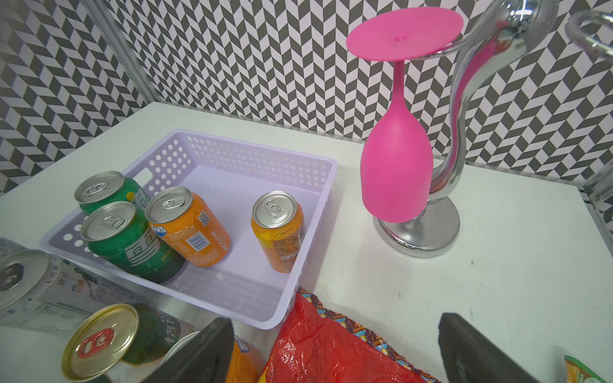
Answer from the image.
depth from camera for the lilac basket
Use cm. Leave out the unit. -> 38.4
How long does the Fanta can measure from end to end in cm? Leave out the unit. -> 12.0
